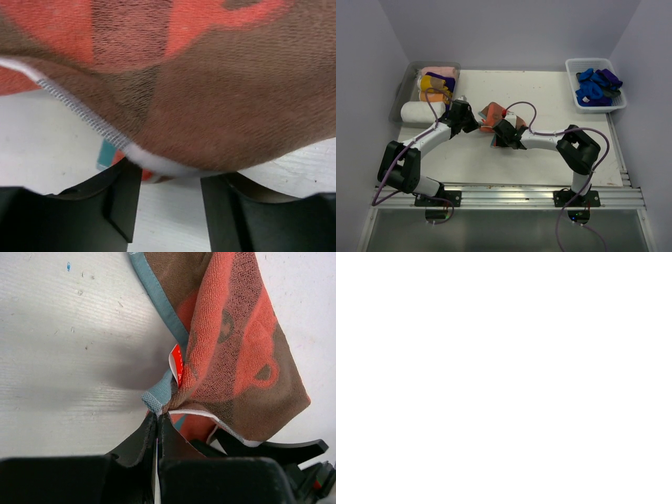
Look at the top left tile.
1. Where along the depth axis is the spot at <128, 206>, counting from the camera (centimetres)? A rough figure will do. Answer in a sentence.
The camera sees the spot at <128, 206> at a depth of 10 cm.
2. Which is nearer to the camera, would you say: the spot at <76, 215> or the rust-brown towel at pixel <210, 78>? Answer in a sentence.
Between the spot at <76, 215> and the rust-brown towel at pixel <210, 78>, the one closer to the camera is the spot at <76, 215>.
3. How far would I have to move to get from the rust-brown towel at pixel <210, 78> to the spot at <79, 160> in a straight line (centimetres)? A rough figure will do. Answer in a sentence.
The straight-line distance between the rust-brown towel at pixel <210, 78> and the spot at <79, 160> is 13 cm.
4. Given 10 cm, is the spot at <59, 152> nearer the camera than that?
No.
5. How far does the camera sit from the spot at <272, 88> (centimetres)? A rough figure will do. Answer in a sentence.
The camera sees the spot at <272, 88> at a depth of 12 cm.
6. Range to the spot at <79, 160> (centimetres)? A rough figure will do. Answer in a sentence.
Relative to the camera, the spot at <79, 160> sits at a depth of 18 cm.
